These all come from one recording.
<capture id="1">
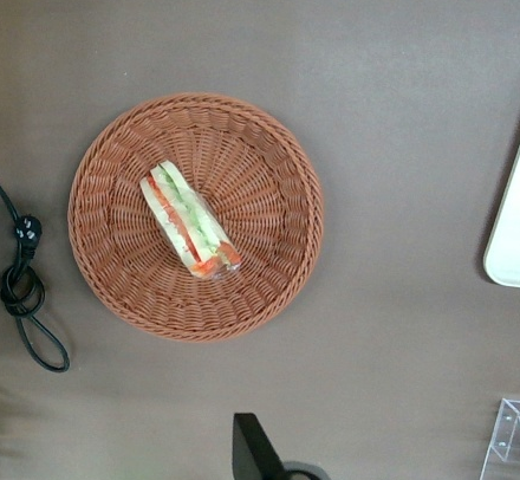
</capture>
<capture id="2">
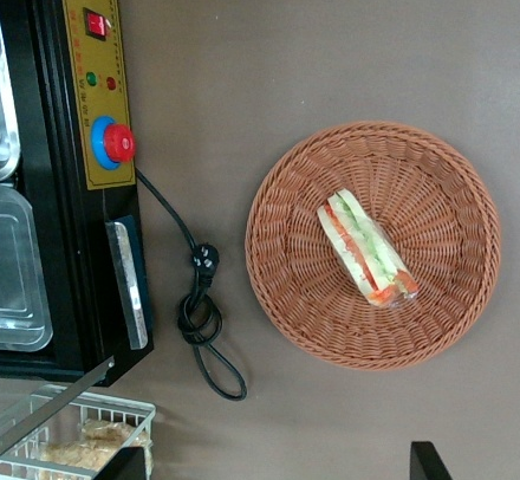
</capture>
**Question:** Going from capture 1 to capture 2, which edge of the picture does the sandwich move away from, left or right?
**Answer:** Left.

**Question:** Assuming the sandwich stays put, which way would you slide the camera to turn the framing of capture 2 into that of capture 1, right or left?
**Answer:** Right.

